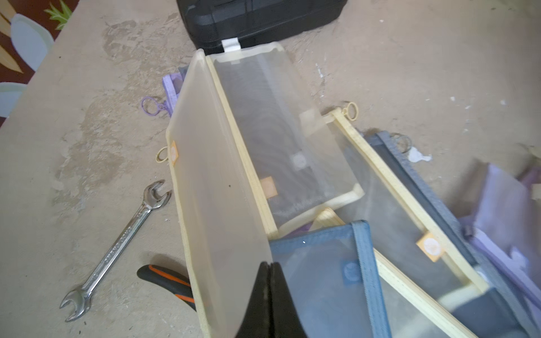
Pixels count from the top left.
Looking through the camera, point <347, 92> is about 28cm away.
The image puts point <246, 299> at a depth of 11cm.
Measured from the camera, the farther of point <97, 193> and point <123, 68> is point <123, 68>.
